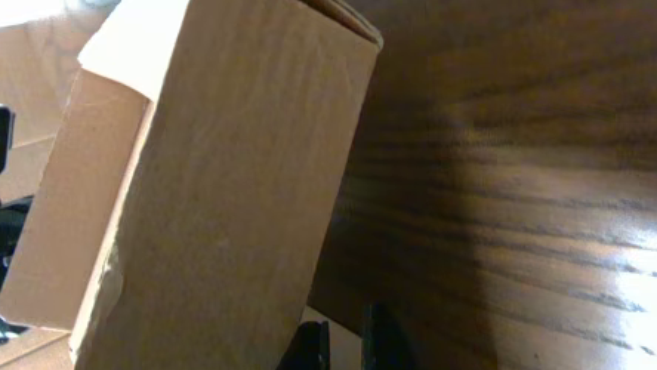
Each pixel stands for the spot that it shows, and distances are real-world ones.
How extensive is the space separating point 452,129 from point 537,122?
0.02 metres

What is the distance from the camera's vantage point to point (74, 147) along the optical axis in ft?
0.73

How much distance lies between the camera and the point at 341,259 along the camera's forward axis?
18.1cm

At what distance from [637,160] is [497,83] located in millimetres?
29

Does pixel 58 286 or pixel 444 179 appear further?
pixel 58 286

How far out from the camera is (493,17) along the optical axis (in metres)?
0.09

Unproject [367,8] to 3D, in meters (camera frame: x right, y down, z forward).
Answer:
(0.010, -0.044, 0.120)

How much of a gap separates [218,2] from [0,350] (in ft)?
3.41

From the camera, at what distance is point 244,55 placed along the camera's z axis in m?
0.08

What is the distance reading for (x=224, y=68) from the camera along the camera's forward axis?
3.01 inches

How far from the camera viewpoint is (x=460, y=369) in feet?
0.47

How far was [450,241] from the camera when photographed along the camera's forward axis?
0.418 feet

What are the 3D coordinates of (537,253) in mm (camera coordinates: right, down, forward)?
(46, 15, 105)

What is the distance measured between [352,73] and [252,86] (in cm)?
2.2

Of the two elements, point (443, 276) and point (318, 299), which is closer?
point (443, 276)

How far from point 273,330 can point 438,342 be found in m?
0.07

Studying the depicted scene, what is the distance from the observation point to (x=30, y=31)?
31.18 inches

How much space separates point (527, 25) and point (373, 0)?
42 mm

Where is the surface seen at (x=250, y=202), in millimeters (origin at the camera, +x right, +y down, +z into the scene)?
(-14, 3, 84)

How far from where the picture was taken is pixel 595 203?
90 mm

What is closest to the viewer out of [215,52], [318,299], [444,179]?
[215,52]

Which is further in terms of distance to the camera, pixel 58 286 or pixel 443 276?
pixel 58 286

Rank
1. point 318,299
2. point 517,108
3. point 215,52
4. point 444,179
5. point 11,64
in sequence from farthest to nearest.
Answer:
point 11,64, point 318,299, point 444,179, point 517,108, point 215,52
